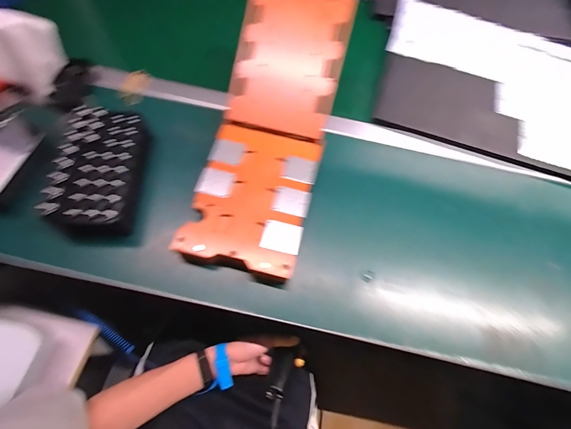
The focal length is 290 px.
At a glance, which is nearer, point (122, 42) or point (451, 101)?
point (451, 101)

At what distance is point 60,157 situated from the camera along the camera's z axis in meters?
0.417

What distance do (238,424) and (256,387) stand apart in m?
0.061

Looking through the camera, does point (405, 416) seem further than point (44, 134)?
Yes

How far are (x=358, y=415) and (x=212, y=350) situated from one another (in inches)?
24.19

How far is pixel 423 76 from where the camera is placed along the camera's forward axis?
0.600 meters

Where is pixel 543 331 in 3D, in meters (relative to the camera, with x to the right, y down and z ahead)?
(0.390, 0.177, 0.442)

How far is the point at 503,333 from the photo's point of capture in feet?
1.466

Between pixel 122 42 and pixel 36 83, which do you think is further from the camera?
pixel 122 42

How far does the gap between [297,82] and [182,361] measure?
498 mm

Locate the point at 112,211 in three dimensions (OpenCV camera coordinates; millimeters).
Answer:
(-237, -5, 401)

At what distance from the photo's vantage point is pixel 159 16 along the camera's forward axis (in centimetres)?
86.6

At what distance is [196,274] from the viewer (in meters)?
0.437

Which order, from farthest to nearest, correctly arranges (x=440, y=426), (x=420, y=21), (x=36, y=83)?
(x=440, y=426)
(x=420, y=21)
(x=36, y=83)

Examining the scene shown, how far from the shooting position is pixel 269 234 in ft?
1.399

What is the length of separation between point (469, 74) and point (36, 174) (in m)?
0.809

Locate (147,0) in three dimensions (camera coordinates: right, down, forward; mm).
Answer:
(-387, -597, 818)

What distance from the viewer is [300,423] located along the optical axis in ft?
1.633

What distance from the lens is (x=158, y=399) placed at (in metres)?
0.451

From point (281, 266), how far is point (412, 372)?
0.727m

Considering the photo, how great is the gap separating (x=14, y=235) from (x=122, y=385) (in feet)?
0.884

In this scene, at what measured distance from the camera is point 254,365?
1.690 ft

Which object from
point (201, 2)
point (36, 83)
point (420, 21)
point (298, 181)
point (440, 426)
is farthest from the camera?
point (201, 2)
